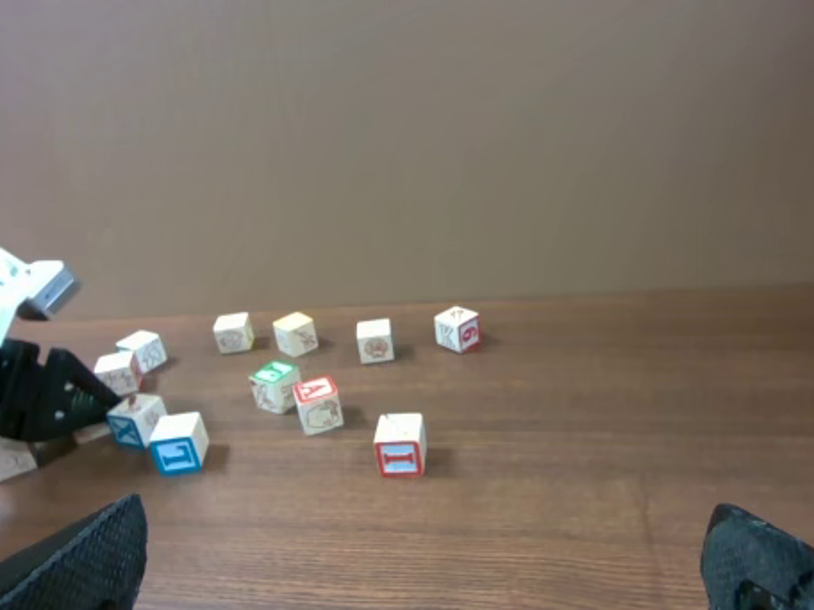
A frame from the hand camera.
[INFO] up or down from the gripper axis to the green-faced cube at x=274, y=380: down
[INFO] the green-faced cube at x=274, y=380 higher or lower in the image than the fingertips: higher
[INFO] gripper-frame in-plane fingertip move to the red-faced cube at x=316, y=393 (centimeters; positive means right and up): [-8, -16]
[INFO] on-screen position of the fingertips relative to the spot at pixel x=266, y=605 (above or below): above
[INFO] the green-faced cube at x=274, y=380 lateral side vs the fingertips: left
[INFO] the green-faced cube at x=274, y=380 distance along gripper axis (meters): 0.33
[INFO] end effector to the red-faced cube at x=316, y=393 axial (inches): 12
